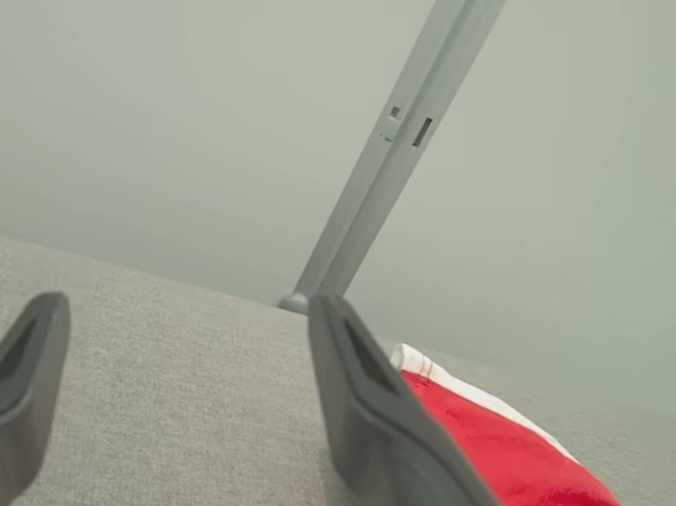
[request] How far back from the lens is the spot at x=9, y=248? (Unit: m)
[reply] 0.379m
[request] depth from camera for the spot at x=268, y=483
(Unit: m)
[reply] 0.288m
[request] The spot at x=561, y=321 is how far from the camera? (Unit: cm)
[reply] 95.2cm
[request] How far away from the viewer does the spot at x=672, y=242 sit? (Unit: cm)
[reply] 93.3cm
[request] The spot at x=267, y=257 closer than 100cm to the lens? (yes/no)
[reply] yes
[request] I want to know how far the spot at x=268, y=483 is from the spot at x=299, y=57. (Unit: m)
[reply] 0.503m
